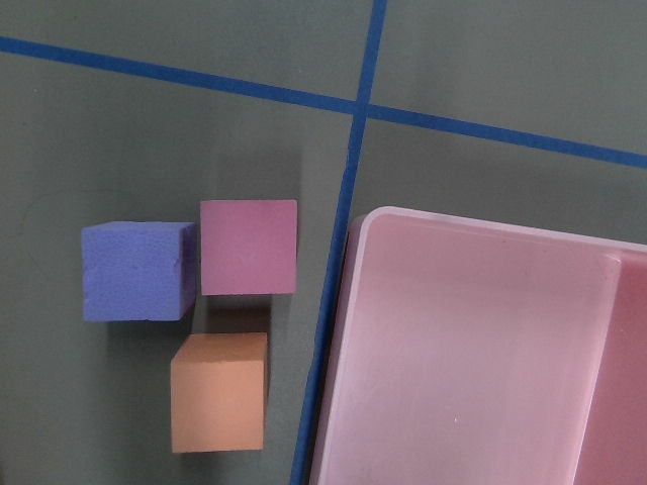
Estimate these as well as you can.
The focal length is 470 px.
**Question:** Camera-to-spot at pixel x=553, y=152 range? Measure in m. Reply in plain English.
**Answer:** The spot at pixel x=553, y=152 appears at a camera distance of 0.363 meters.

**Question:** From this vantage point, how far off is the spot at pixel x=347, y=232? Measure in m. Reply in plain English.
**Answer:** The distance between the camera and the spot at pixel x=347, y=232 comes out to 0.357 meters.

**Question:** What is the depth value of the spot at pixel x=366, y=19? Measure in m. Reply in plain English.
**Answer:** The camera sees the spot at pixel x=366, y=19 at a depth of 0.340 meters.

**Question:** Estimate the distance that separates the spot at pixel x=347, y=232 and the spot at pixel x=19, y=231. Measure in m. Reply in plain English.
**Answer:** The vector from the spot at pixel x=347, y=232 to the spot at pixel x=19, y=231 has a length of 0.239 meters.

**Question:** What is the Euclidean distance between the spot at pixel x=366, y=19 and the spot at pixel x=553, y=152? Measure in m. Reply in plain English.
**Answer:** The estimated distance from the spot at pixel x=553, y=152 to the spot at pixel x=366, y=19 is 0.176 meters.

